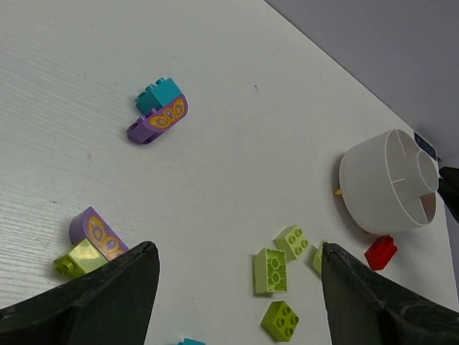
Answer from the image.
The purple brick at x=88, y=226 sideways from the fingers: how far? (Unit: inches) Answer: Left: 4.7 inches
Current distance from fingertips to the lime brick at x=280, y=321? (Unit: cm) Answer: 28.0 centimetres
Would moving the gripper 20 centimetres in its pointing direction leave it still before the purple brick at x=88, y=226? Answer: No
